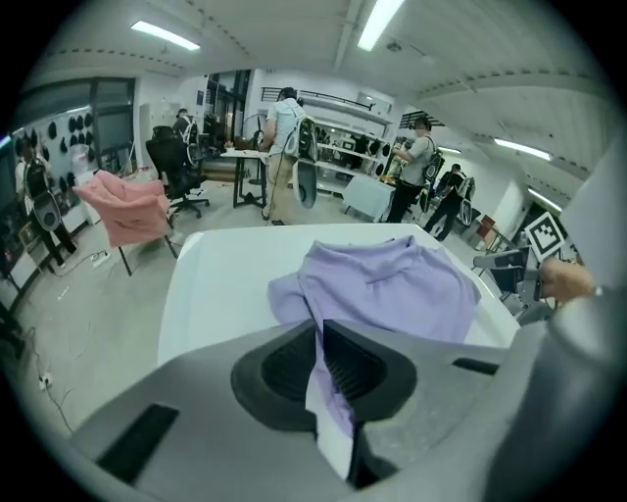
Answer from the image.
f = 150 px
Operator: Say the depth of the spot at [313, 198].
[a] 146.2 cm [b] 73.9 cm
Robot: a
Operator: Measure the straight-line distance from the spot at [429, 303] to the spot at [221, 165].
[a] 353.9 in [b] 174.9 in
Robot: b
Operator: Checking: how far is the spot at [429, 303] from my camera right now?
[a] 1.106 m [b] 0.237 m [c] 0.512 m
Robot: b
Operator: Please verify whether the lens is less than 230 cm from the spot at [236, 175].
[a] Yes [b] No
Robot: a
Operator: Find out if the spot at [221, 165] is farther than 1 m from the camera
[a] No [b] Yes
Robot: b
